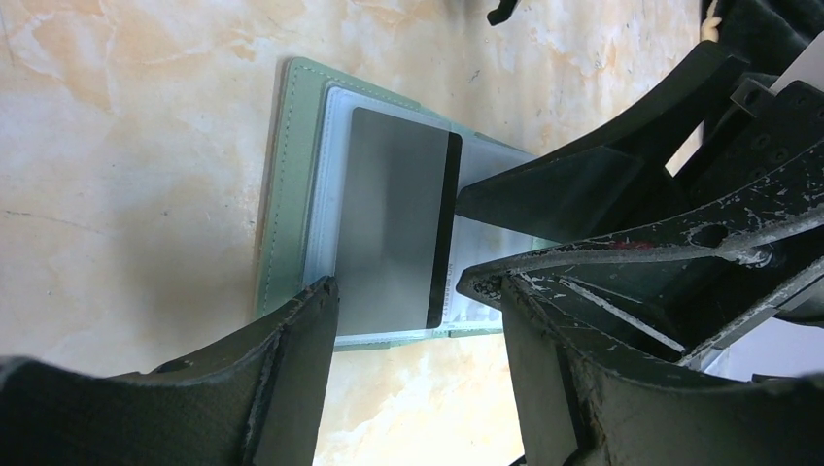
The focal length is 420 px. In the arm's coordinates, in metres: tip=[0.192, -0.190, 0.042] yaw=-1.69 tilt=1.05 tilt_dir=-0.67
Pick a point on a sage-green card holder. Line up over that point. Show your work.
Sage-green card holder: at (283, 184)
Where the gripper would land: (365, 277)
Gap right in the image: about -0.037 m
Gap up in the image: about 0.036 m
Image right, in the arm's axes = (cos(yaw), sin(yaw)) = (cos(-1.69), sin(-1.69)) = (-0.119, -0.993)
Image up, in the arm's axes = (-sin(yaw), cos(yaw)) = (0.993, -0.119)
Move = gap right * image right + gap up * image up = -0.037 * (-0.119, -0.993) + 0.036 * (0.993, -0.119) = (0.040, 0.032) m
Target = tip + move = (0.192, -0.190) + (0.040, 0.032) = (0.232, -0.158) m
Length of the move = sqrt(0.040^2 + 0.032^2) = 0.051 m
Lined up before moving (within 0.02 m)? 0.051 >= 0.02, so no
